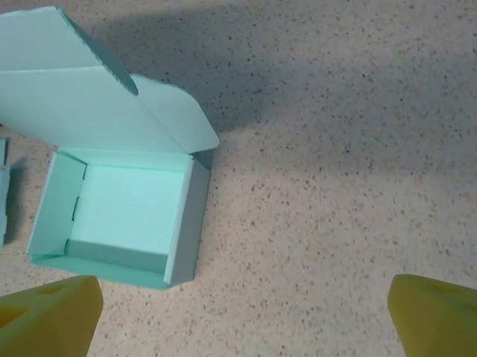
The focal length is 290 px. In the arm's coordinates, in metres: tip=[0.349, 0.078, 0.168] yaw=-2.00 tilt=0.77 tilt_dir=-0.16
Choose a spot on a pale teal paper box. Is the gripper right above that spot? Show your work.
Pale teal paper box: at (120, 215)
Where the gripper would land: (291, 273)
Offset right in the image ~ -0.167 m
Offset up in the image ~ 0.055 m
Image right, in the arm's axes = (cos(yaw), sin(yaw)) = (cos(-2.00), sin(-2.00)) = (-0.416, -0.909)
Image up, in the arm's axes = (-sin(yaw), cos(yaw)) = (0.909, -0.416)
Move = offset right * image right + offset up * image up = -0.167 * (-0.416, -0.909) + 0.055 * (0.909, -0.416) = (0.119, 0.129) m
New position = tip + move = (0.349, 0.078) + (0.119, 0.129) = (0.468, 0.207) m
Distance to move = sqrt(0.119**2 + 0.129**2) = 0.176 m
Lined up (within 0.02 m)? 0.176 >= 0.02, so no
